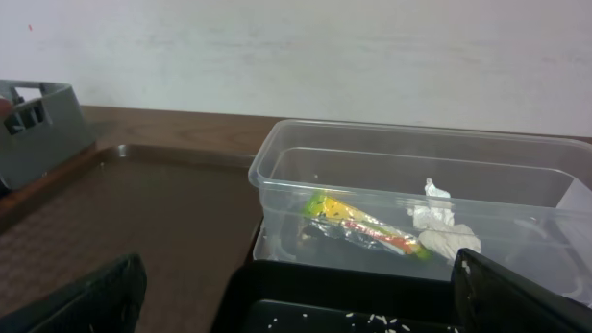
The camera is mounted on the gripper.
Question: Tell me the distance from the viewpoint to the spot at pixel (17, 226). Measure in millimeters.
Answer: The image puts the spot at pixel (17, 226) at a depth of 351 millimeters.

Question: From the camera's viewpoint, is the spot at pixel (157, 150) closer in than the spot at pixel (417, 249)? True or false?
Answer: False

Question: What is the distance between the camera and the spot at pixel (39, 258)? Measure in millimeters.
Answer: Judging by eye, the spot at pixel (39, 258) is 310 millimeters from the camera.

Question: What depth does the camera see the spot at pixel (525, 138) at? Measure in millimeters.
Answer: The camera depth at the spot at pixel (525, 138) is 321 millimeters.

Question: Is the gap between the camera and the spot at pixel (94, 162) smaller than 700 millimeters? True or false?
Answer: True

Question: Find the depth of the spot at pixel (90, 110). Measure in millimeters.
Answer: The spot at pixel (90, 110) lies at roughly 667 millimeters from the camera.

